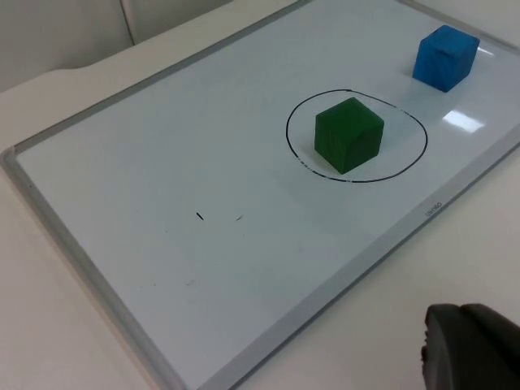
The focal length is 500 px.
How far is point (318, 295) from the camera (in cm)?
43.5
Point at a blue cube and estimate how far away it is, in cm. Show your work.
Position in the image: (447, 53)
Endpoints: (419, 47), (471, 69)
Span in pixels = √((471 - 419)² + (69 - 47)²) = 56 px
Physical span ≈ 7.0 cm
Depth = focal length × physical span / span in pixels = 500 × 7.0 / 56 = 62.5 cm
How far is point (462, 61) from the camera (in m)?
0.580
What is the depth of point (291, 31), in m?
0.717
